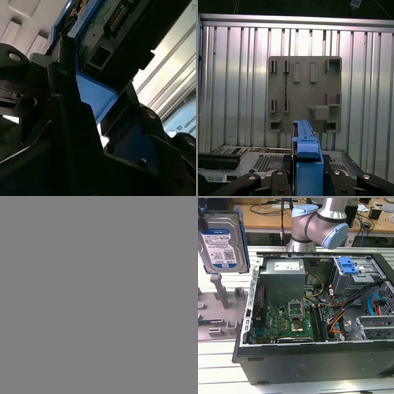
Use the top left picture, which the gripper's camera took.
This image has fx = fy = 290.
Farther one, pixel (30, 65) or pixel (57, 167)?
pixel (30, 65)
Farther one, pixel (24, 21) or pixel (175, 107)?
pixel (175, 107)
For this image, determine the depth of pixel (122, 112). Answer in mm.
134 mm
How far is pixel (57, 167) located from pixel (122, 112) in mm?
63 mm
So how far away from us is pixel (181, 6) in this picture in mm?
115 mm
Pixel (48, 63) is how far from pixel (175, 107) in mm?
486 mm
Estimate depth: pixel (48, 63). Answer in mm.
119 mm
